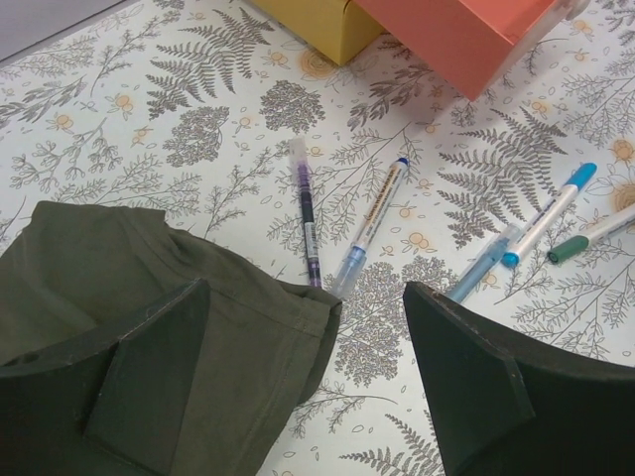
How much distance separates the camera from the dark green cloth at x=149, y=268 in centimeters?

In camera coordinates, the dark green cloth at x=149, y=268 has a depth of 27.2 centimetres.

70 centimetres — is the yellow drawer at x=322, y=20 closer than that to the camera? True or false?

true

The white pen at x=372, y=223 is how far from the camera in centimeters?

The camera sees the white pen at x=372, y=223 at a depth of 31.5 centimetres.

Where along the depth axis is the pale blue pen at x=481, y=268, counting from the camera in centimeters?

The pale blue pen at x=481, y=268 lies at roughly 30.3 centimetres from the camera.

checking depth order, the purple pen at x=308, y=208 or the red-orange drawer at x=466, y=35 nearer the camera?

Of the purple pen at x=308, y=208 and the red-orange drawer at x=466, y=35, the lower depth value goes to the red-orange drawer.

